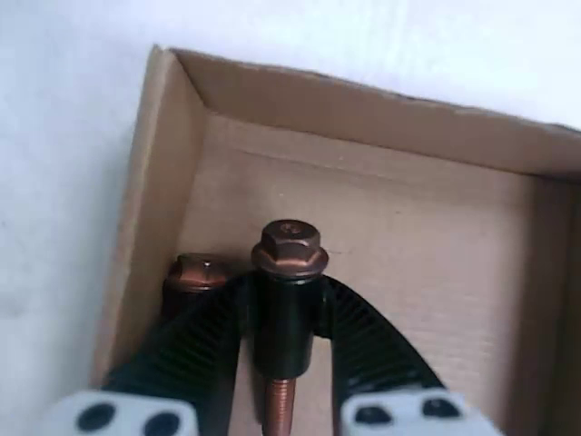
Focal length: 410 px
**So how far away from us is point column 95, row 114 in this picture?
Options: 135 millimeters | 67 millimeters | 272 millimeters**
135 millimeters

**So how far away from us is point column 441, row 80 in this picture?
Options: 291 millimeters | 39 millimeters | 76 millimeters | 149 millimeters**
149 millimeters

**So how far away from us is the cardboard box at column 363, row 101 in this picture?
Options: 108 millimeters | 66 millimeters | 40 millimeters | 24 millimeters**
108 millimeters

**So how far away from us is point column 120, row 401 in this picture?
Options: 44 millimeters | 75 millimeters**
75 millimeters

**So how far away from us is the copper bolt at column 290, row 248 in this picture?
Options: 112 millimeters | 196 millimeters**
112 millimeters

